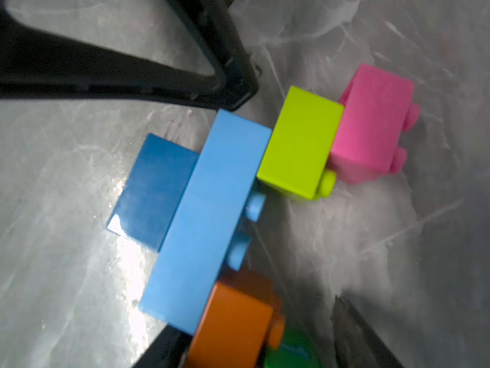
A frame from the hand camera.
Q: you're the gripper. is the orange brick at <240, 323> less than 70mm from your fingertips? Yes or no?
A: Yes
Q: sideways move needed to align with the pink brick at <367, 155> (mm)?
A: 31mm right
Q: Tool frame: the pink brick at <367, 155>'s up/down offset from the tool axis (mm)?
A: 63mm up
